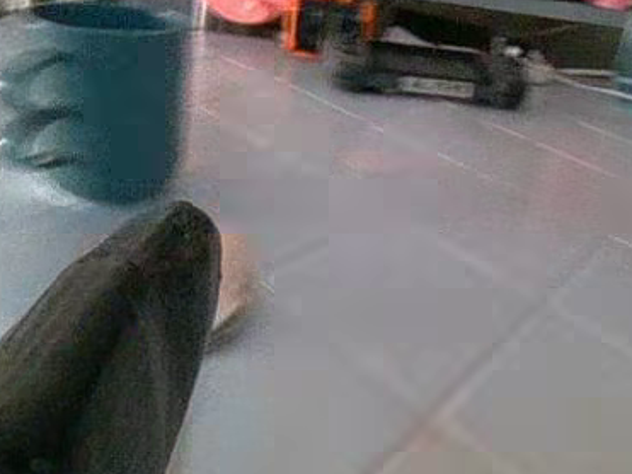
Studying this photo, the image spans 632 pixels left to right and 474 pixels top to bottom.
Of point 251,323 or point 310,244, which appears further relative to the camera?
point 310,244

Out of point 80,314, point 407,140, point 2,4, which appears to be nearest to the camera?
point 80,314

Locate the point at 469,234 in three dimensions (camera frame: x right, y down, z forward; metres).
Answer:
(0.084, -0.001, 0.370)

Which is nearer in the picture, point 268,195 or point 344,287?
point 344,287

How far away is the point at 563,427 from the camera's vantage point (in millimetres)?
240

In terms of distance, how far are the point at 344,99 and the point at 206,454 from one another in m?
0.417

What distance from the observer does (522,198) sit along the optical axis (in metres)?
0.423

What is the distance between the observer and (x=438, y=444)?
22.7 centimetres

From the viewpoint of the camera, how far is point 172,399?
8.7cm

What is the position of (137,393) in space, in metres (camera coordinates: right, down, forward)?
(-0.019, 0.016, 0.076)

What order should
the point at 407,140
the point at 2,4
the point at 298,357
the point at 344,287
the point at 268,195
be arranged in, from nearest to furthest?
1. the point at 298,357
2. the point at 344,287
3. the point at 268,195
4. the point at 407,140
5. the point at 2,4

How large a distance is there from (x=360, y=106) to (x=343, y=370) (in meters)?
0.355

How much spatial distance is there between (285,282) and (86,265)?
0.228 m

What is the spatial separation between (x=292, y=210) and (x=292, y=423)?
16.1 cm

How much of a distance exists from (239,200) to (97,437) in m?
0.315

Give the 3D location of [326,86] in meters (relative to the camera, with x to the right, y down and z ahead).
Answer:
(0.010, -0.137, 0.620)

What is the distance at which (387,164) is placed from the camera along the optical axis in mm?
453

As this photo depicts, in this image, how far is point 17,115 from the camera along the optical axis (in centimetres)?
31.5

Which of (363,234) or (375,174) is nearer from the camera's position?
(363,234)

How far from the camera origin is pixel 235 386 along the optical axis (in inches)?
9.62

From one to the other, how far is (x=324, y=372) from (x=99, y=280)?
0.608 ft

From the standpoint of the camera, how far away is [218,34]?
76.1 centimetres

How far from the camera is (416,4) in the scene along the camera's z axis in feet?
2.660
